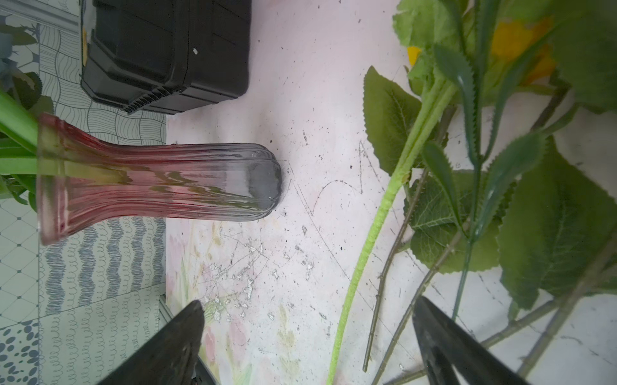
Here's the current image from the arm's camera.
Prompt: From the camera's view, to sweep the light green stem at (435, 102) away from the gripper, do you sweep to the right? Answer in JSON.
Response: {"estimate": "yes"}

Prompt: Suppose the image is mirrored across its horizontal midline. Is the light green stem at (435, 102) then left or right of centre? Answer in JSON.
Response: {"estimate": "right"}

